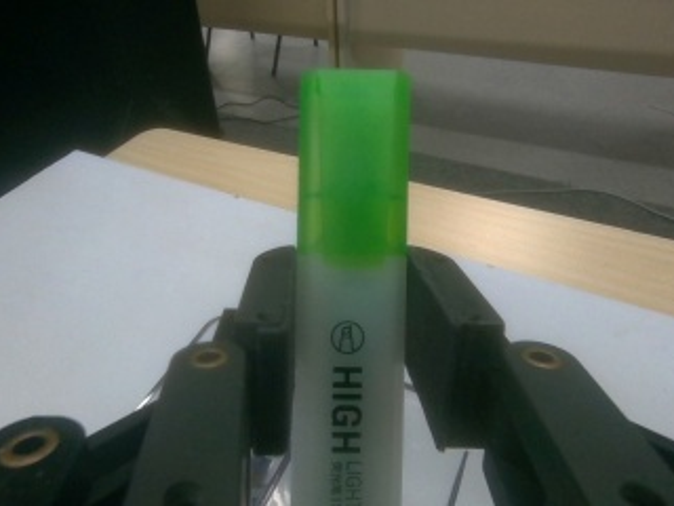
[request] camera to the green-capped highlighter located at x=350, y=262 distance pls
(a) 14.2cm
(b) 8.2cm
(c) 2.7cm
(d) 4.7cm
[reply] b
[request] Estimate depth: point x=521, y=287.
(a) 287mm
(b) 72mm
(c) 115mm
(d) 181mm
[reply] a
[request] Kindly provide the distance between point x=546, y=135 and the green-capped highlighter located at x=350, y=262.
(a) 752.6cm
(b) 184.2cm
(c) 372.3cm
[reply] b
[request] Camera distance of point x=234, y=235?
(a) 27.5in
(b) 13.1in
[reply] b
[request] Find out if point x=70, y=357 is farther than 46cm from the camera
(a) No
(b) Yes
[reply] a
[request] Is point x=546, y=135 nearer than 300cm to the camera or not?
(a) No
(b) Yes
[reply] b
